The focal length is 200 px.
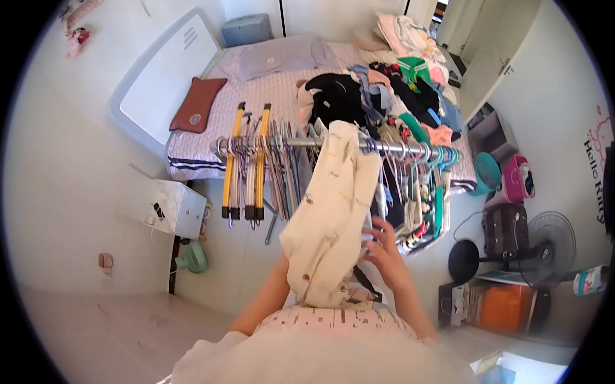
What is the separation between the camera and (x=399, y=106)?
91.4cm

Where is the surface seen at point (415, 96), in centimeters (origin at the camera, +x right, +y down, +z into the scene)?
(61.8, -55.1, 95.3)

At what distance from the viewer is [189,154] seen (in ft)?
3.359

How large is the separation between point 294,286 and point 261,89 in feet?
3.887

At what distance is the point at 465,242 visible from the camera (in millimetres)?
1222

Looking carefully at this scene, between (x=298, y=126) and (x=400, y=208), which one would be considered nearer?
(x=400, y=208)

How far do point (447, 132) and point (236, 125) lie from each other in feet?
3.507

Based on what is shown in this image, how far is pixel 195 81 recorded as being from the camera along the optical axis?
112.2 cm

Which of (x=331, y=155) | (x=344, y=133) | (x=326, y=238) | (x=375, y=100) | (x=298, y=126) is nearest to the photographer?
(x=326, y=238)

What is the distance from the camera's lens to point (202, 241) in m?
1.348

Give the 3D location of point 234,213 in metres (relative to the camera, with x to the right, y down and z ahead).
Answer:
(-0.221, 0.065, 0.582)

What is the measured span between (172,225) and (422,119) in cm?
156.1

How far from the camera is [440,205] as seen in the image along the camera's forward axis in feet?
1.774

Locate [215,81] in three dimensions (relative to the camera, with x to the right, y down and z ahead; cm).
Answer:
(-63.7, -76.3, 114.5)

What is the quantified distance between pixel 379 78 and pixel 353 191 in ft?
2.748

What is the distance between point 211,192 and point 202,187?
207mm

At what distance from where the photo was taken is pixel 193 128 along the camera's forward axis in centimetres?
104.4

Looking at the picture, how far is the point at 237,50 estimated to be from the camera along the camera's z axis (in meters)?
1.257

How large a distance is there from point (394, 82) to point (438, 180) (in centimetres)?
76.1

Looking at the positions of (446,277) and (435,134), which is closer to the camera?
(435,134)

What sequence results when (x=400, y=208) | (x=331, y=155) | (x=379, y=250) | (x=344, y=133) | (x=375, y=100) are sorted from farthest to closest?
(x=375, y=100) → (x=400, y=208) → (x=344, y=133) → (x=331, y=155) → (x=379, y=250)

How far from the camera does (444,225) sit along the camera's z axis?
0.560m

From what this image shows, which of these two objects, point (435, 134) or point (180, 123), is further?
point (180, 123)
